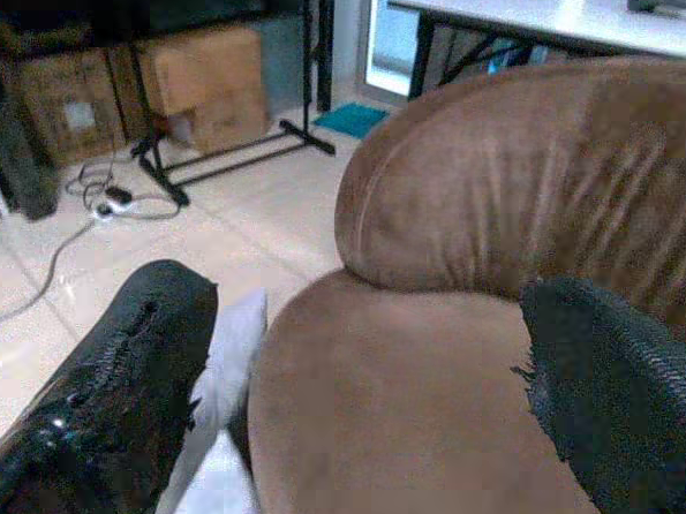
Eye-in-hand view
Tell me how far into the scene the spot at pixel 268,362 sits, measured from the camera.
640 millimetres.
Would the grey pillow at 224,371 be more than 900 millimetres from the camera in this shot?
No.
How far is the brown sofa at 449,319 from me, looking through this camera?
691 millimetres.
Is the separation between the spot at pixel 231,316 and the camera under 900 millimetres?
Yes.
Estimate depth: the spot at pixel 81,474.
63 millimetres.
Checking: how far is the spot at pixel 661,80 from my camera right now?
612 millimetres.
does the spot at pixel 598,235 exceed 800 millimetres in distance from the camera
No.
